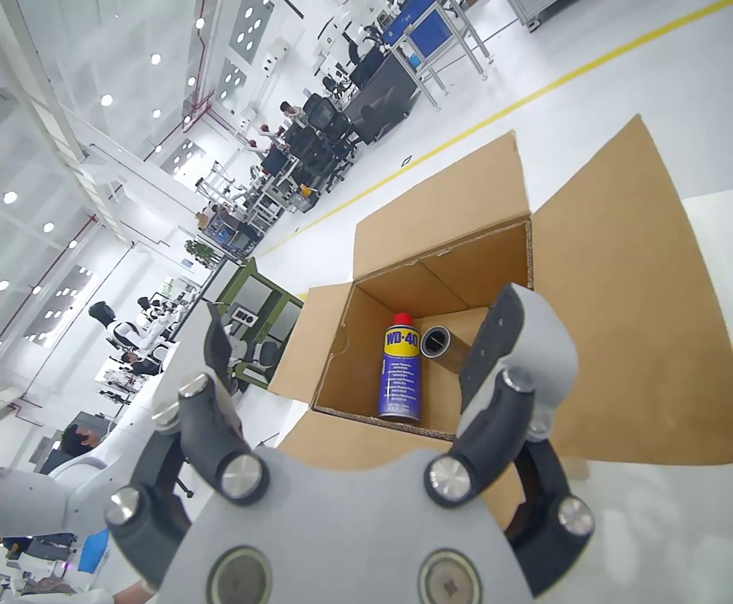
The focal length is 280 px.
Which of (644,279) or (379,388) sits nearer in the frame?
(644,279)

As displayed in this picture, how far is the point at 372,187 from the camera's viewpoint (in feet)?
9.72

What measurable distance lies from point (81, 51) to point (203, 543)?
6.54 m

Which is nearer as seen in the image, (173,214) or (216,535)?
(216,535)

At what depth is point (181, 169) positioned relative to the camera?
5988mm

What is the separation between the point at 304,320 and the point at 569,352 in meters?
0.50

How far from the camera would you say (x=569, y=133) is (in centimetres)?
130.5

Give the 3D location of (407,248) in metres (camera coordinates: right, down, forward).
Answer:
(0.075, -0.058, 0.416)

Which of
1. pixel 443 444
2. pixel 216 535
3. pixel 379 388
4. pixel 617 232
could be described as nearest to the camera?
pixel 216 535

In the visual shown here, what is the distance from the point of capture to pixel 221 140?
633.3cm

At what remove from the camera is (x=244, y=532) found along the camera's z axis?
4.9 centimetres

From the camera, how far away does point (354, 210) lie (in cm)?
297.5

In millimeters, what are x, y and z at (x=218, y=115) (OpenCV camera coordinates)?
(-3324, -4078, 6341)

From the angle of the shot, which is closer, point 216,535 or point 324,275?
point 216,535

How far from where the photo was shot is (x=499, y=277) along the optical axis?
379 mm

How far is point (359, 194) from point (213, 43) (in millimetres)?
5670

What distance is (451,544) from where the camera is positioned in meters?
0.05

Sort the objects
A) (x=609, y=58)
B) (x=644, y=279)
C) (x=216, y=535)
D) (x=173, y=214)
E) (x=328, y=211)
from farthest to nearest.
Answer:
(x=173, y=214)
(x=328, y=211)
(x=609, y=58)
(x=644, y=279)
(x=216, y=535)

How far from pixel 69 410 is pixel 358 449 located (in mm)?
7178

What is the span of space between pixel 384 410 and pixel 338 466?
0.475 ft

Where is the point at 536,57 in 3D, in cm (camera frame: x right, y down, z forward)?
(137.0, -174.7, 191.6)

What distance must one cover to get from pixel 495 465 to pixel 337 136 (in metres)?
4.51

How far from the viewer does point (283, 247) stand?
170.12 inches
